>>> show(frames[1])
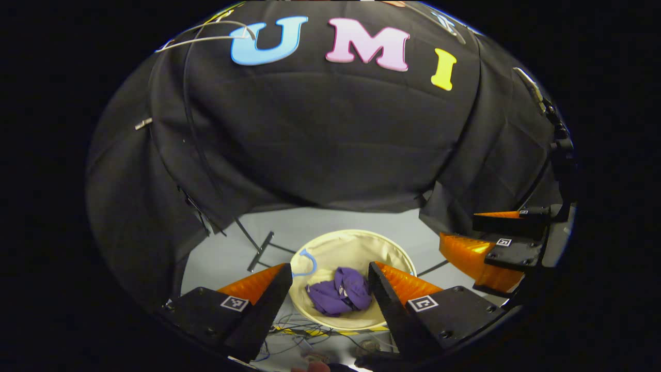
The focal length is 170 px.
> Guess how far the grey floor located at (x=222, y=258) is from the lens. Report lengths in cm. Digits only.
79.9
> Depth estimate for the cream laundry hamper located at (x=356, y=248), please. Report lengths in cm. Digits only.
60.4
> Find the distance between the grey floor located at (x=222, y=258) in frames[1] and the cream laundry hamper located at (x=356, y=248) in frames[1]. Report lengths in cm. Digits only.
84.9
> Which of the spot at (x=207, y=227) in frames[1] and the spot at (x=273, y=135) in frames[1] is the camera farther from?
spot at (x=207, y=227) in frames[1]
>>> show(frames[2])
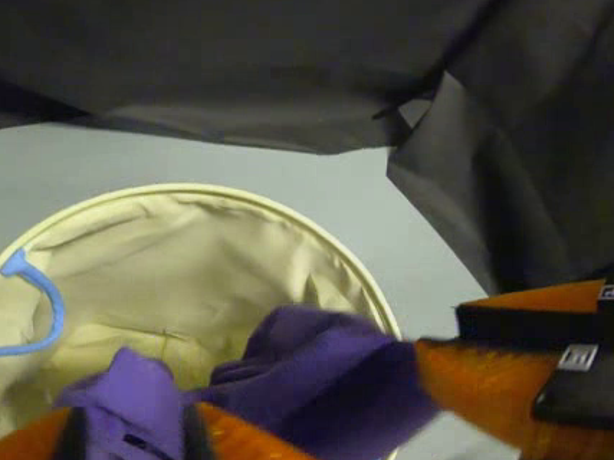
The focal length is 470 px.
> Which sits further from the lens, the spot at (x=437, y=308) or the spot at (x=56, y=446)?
spot at (x=437, y=308)
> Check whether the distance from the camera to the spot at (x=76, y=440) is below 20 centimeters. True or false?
true
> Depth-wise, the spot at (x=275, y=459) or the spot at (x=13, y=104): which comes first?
spot at (x=275, y=459)
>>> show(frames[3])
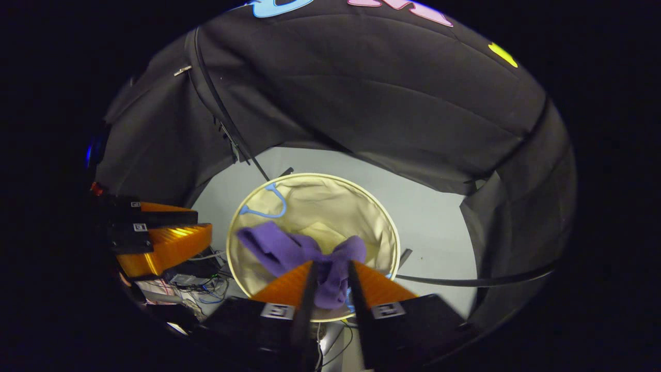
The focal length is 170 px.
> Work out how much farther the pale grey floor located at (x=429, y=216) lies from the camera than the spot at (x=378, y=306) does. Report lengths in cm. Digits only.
63.0
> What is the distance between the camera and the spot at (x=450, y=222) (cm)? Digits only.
67.5
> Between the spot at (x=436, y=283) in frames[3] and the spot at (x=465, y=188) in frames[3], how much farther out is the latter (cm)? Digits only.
21.7
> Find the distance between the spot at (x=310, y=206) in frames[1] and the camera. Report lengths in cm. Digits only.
111.8
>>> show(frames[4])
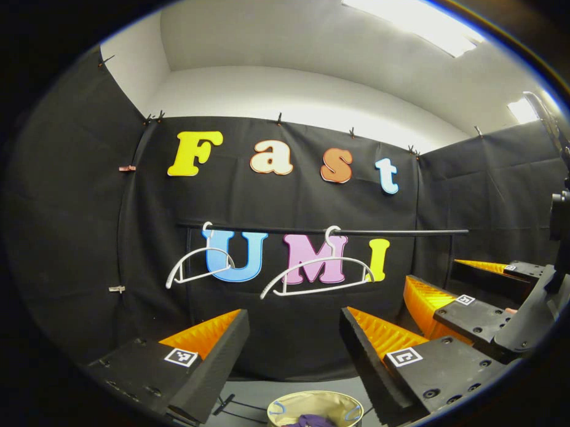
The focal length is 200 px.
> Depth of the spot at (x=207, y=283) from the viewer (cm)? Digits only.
91.2
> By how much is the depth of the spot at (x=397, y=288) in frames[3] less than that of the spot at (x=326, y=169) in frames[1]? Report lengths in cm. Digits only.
77.4
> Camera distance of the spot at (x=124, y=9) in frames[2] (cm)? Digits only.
57.1
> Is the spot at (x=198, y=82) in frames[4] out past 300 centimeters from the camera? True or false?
false
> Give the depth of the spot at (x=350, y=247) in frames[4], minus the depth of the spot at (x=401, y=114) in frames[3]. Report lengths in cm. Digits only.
48.9
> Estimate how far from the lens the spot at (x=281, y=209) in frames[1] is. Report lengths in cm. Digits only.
108.6
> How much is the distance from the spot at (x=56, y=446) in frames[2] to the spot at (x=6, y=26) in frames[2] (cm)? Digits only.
67.9
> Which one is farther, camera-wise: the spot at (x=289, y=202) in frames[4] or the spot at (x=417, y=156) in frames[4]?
spot at (x=417, y=156) in frames[4]
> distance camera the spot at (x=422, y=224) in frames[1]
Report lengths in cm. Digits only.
101.4
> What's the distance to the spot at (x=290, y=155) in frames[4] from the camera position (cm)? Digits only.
108.3
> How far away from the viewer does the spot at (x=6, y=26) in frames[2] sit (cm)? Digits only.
50.6
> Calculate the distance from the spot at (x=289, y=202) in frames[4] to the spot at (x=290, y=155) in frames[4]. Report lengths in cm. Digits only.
31.1
